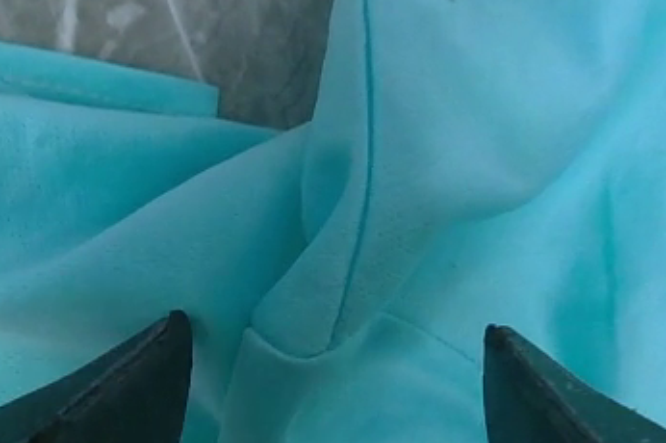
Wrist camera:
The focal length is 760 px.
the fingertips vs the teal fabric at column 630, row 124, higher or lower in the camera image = lower
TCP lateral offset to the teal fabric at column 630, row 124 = 7.6 centimetres right
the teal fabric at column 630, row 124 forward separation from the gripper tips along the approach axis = 7.3 centimetres
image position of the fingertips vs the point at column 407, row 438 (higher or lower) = higher
